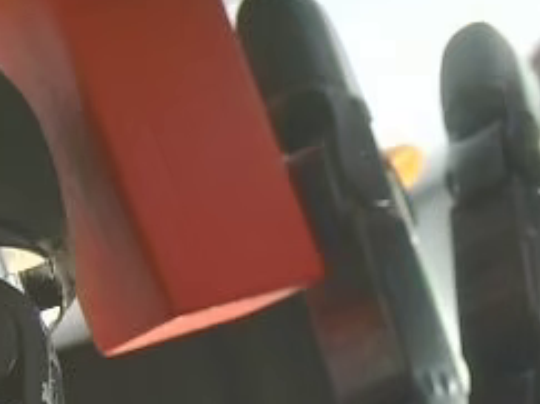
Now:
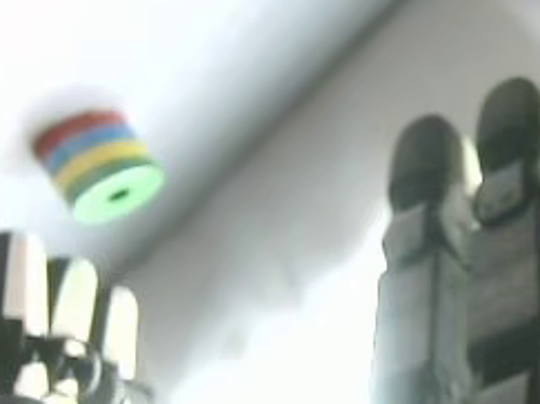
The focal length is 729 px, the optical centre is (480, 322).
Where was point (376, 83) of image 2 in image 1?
out of view
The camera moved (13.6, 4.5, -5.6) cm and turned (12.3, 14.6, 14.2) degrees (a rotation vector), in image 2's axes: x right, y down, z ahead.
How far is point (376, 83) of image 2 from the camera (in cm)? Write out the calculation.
Same point in image 1: out of view, so can't triangulate
Depth by eye ≈ 42.6 cm
